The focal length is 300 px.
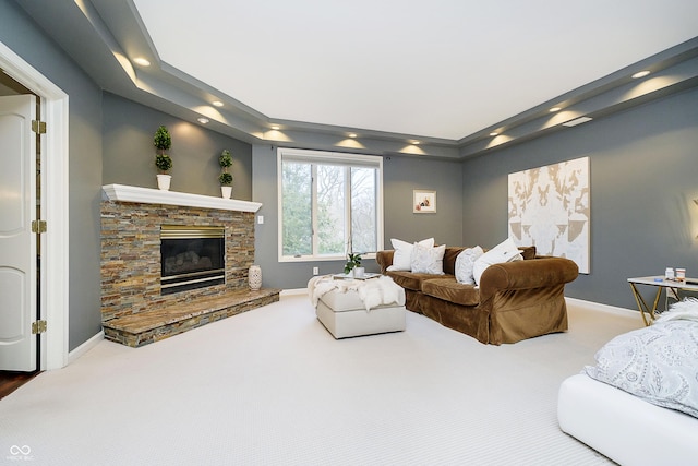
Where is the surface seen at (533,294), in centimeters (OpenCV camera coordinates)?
(180, 60, 298)

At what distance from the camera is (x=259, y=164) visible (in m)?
4.96

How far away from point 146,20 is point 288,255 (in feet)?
11.4

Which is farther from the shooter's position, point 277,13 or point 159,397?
point 277,13

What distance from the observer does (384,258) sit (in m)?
4.75

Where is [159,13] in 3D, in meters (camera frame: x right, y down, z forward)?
(-1.46, -1.69, 2.35)

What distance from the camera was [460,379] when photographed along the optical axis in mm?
2160

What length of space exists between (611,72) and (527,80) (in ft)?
2.75

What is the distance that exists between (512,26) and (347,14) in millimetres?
1373

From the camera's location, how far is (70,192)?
2514 mm

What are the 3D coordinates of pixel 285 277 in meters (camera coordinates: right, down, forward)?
(-1.06, 0.74, 5.07)

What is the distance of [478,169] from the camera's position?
605 cm

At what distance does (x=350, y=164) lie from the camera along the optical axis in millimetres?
5531

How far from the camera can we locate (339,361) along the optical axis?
2.47 metres

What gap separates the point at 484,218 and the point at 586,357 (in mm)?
3690

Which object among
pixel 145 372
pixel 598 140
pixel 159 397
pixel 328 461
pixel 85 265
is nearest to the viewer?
pixel 328 461

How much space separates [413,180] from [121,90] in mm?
4661

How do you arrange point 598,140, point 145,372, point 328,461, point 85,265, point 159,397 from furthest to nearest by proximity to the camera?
point 598,140 → point 85,265 → point 145,372 → point 159,397 → point 328,461

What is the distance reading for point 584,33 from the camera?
2619 mm

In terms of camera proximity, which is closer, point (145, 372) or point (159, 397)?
point (159, 397)

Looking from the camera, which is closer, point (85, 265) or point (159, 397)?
point (159, 397)

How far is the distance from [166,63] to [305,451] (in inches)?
140

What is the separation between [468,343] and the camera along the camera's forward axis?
287 cm
